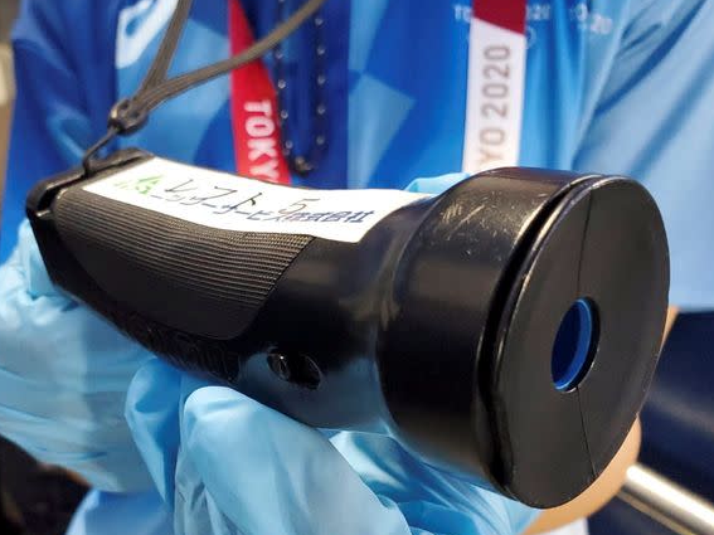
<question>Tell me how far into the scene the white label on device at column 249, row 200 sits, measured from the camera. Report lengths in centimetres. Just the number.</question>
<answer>23.2</answer>
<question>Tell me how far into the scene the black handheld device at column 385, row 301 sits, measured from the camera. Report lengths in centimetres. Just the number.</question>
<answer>18.5</answer>
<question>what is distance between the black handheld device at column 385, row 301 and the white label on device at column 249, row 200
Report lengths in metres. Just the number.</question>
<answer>0.061</answer>
